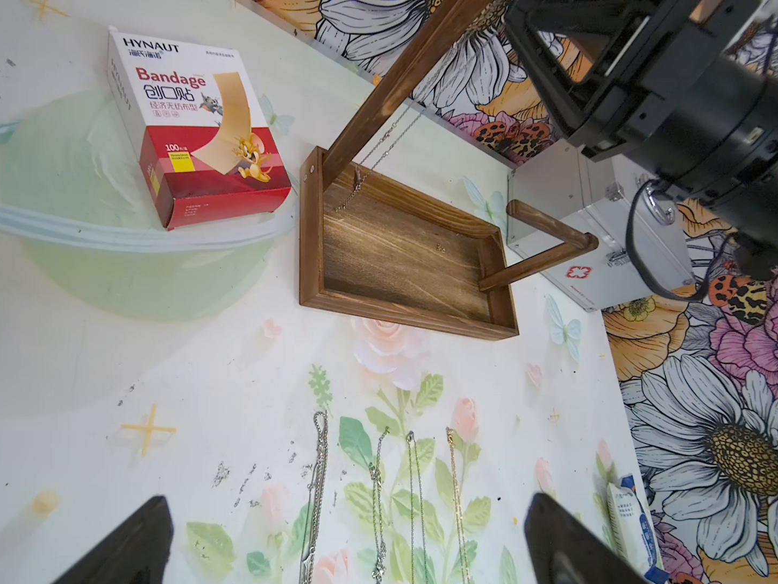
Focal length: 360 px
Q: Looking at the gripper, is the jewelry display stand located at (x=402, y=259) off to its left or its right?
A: right
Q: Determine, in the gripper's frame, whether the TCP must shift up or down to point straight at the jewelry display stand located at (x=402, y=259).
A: down
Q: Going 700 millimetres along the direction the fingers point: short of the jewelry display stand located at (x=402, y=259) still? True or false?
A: false
